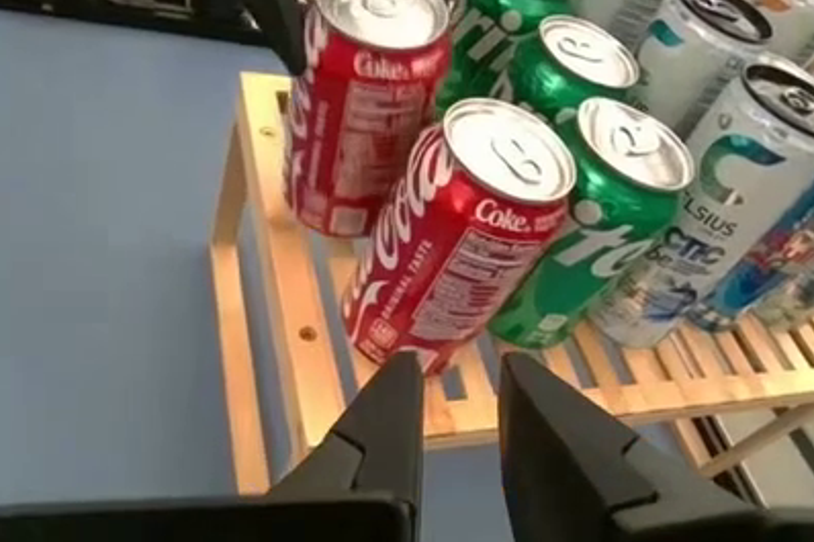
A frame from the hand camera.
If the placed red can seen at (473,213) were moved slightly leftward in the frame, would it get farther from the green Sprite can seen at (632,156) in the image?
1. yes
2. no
1
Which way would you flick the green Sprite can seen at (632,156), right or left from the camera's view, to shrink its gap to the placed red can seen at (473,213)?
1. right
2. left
2
